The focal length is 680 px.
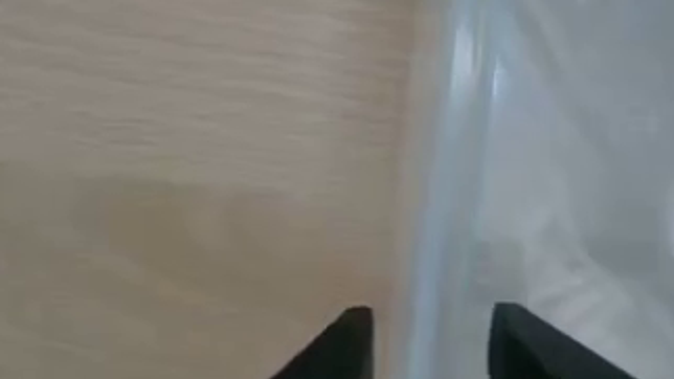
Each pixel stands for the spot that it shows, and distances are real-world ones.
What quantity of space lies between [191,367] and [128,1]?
10.8 cm

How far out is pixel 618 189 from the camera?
0.692 feet

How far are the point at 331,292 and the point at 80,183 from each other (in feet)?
0.26

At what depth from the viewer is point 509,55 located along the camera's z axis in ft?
0.68

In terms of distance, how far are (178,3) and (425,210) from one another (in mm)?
94

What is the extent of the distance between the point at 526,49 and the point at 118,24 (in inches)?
4.75

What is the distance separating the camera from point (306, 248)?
0.20m

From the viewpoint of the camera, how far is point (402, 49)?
20.4 cm

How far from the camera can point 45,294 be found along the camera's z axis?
199mm

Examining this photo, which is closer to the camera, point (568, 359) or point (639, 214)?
point (568, 359)

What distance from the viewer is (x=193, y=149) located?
20.1 cm

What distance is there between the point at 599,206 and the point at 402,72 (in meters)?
0.07

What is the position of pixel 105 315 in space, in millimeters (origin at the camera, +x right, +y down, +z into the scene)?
(-67, 37, 200)

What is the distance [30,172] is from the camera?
19.9 centimetres

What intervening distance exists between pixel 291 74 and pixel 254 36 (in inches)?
0.60

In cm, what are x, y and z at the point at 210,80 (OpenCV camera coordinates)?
(-3.6, -3.1, 20.1)

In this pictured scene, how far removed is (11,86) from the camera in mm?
199

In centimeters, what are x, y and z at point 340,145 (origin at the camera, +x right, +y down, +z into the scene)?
(0.1, -1.3, 20.3)

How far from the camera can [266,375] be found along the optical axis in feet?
0.66

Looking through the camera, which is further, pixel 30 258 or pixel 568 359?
pixel 30 258
